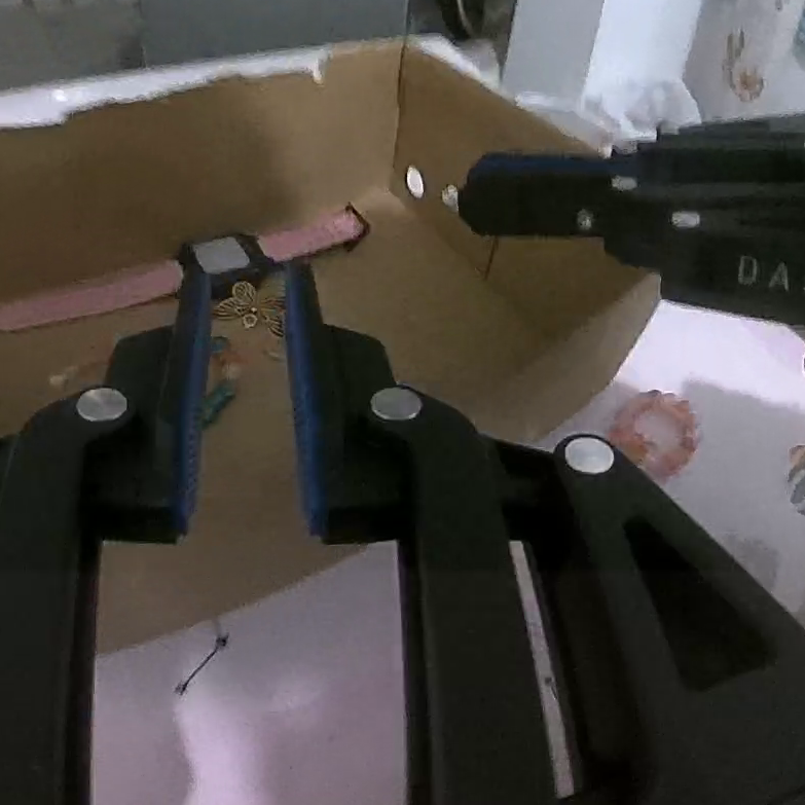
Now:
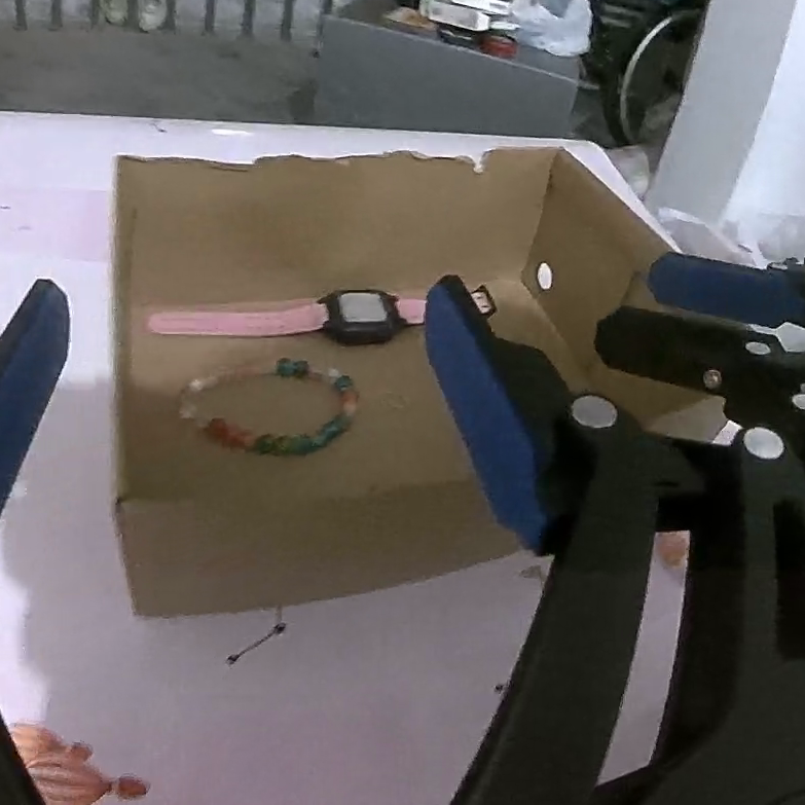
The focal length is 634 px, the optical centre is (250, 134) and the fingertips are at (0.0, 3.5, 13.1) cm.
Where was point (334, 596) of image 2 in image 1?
[271, 592]
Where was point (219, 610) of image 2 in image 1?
[151, 637]
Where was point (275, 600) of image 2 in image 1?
[208, 611]
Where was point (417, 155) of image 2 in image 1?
[247, 77]
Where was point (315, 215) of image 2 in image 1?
[146, 164]
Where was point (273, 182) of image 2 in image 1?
[90, 136]
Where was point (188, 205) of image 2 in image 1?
[1, 179]
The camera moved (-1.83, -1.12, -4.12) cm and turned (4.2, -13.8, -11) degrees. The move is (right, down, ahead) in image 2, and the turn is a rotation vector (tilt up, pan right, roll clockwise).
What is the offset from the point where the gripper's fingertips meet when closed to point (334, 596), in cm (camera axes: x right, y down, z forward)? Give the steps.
Same point in image 1: (271, 592)
Lens distortion: too large to triangulate
Depth by eye ≈ 21.9 cm
Right of the camera ≈ 3.7 cm
Down from the camera ≈ 20.0 cm
Offset = (right, down, depth) - fingertips = (3.7, 20.0, 21.9) - (0.0, 3.5, 13.1) = (3.7, 16.5, 8.8) cm
Between the fingers? no
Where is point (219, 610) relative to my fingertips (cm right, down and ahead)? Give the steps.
Same point in image 1: (151, 637)
Lens distortion: large, but it mostly cancels out here
Without the rotation = (151, 637) rotated by (-4.2, 13.8, 11) degrees = (200, 687)
Parallax in y = 687 - 610 = 77 px
Pixels from centre = 687 - 134 = 553 px
Depth = (focal length · move down - pixels from centre · move ahead) / parallax = (634 · (-1.12) - 553 · (-4.12)) / 77 = (-710.08 - (-2278.36)) / 77 = 1568.28 / 77 = 20.4 cm
Right of the camera ≈ -1.2 cm
Down from the camera ≈ 19.3 cm
Offset = (right, down, depth) - fingertips = (-1.2, 19.3, 20.4) - (0.0, 3.5, 13.1) = (-1.2, 15.8, 7.3) cm
Between the fingers? no
